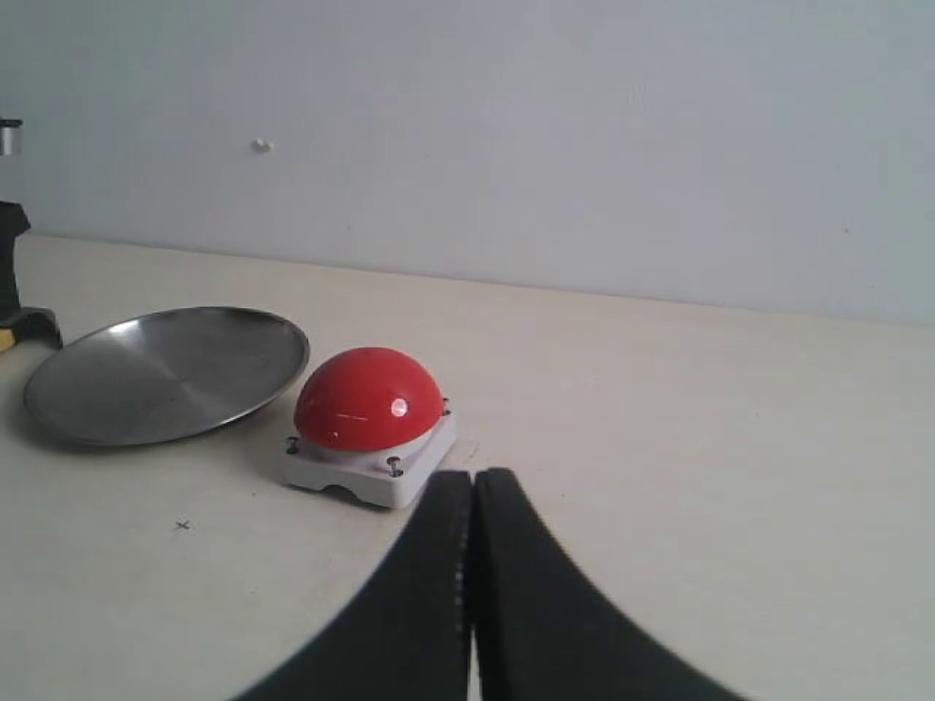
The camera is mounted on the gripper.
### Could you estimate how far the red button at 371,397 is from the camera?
0.409 m.

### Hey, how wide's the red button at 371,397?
0.085 m.

